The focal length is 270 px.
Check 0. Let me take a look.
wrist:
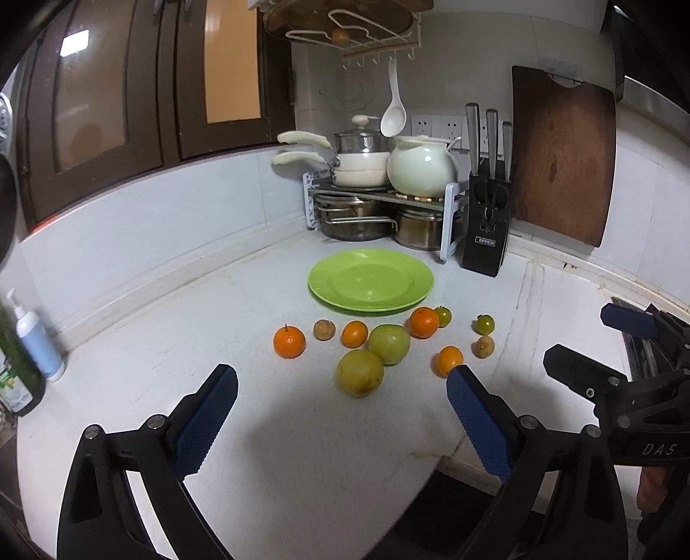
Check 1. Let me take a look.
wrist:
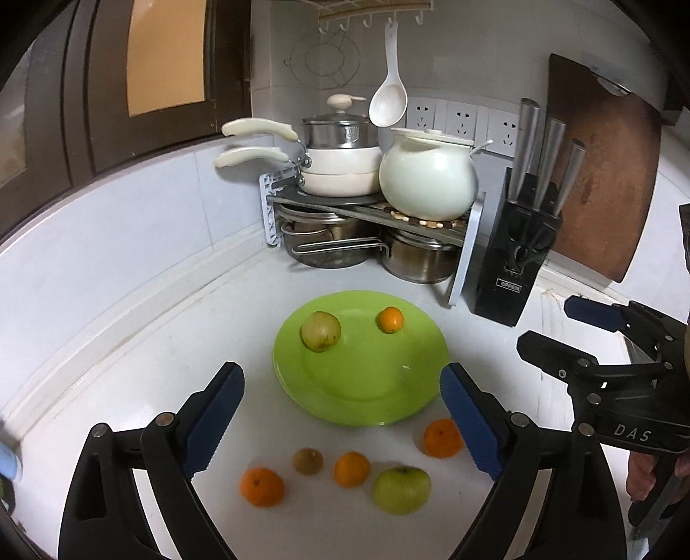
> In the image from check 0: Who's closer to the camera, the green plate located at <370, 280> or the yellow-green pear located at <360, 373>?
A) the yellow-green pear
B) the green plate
A
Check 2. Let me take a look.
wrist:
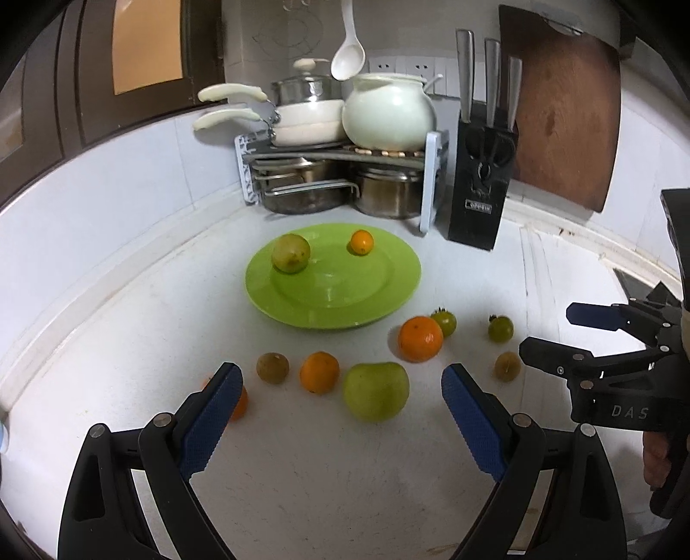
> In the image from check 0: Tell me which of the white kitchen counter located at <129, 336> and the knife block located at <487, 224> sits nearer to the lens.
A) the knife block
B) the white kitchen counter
B
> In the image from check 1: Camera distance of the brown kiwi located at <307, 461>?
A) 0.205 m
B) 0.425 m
A
